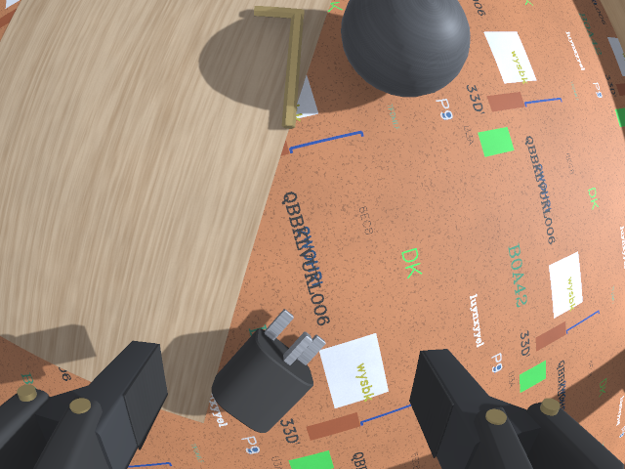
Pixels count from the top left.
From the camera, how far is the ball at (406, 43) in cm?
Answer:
13.5
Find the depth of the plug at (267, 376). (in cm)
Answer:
15.1
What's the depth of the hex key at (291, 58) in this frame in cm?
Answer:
17.9
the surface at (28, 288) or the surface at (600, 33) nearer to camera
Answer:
surface at (28, 288)
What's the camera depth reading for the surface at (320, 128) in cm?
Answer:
18.9
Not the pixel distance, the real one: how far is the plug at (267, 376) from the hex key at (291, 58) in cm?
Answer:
16.3
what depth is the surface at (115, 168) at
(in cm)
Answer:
17.6
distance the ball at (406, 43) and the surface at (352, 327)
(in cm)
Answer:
14.6
